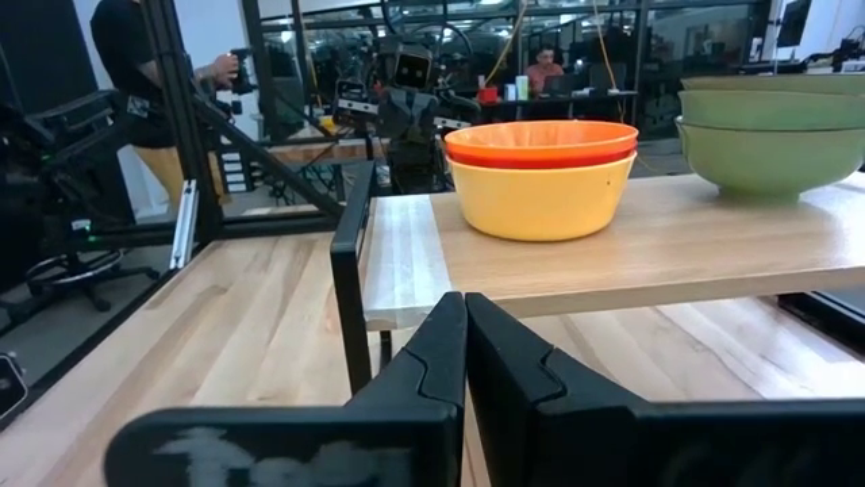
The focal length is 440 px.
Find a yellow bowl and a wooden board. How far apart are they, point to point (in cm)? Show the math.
Yellow bowl: pixel (533, 204), depth ≈ 24.9 cm
Wooden board: pixel (689, 248), depth ≈ 24.4 cm
Difference across the image ≈ 9.0 cm
Depth difference = 24.9 - 24.4 = 0.5 cm
Straight-line distance = √(difference across the image² + depth difference²) = √(9.0² + 0.5²) = 9.0 cm
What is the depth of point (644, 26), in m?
3.83
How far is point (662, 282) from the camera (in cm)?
20.9
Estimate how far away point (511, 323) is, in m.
0.09
